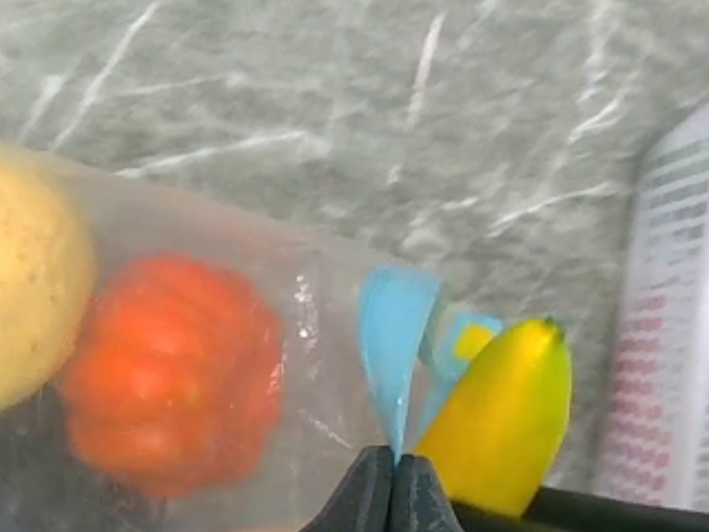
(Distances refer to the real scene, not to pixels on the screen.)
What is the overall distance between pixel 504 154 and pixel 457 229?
0.152 ft

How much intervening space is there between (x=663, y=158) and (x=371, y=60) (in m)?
0.157

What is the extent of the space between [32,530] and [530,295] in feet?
0.829

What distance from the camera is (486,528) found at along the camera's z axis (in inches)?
8.63

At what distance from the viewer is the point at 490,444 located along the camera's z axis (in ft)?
0.728

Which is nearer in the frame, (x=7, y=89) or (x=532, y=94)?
(x=7, y=89)

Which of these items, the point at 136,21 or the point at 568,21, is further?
the point at 568,21

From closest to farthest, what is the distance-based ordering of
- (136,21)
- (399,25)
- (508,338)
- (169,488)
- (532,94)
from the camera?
(508,338)
(169,488)
(136,21)
(399,25)
(532,94)

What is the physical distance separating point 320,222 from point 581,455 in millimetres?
188

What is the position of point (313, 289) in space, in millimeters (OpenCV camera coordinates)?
(-18, 11, 391)

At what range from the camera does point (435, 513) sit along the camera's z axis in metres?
0.110

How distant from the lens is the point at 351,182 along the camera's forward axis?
403 mm

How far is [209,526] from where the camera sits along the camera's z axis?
362 millimetres

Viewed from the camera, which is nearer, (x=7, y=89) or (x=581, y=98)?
(x=7, y=89)

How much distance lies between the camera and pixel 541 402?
0.711ft

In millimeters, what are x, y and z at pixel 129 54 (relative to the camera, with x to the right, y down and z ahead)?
(-89, -83, 367)

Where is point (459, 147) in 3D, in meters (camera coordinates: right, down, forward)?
(0.051, -0.056, 0.425)

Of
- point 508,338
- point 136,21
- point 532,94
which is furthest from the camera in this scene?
point 532,94

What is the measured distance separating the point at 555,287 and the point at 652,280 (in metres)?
0.050

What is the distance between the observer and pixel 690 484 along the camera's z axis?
343 mm

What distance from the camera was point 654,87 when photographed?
1.554 ft

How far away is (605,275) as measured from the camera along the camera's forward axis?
458 mm

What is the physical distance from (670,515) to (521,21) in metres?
0.291
